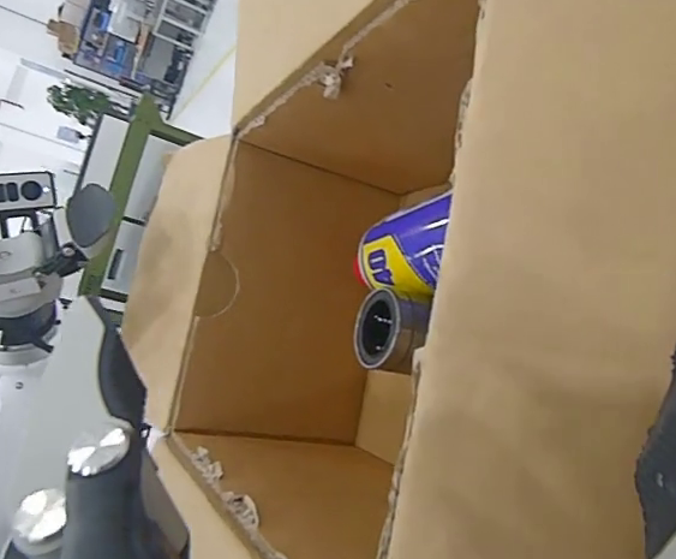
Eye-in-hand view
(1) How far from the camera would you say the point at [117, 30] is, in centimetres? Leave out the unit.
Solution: 534.4
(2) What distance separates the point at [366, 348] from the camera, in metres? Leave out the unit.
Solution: 0.356
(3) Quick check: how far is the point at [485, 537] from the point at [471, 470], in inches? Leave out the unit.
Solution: 0.7
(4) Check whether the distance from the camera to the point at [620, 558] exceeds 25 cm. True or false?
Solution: False
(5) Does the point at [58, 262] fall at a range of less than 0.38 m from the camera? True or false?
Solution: False
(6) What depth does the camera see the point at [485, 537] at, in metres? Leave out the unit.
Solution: 0.143
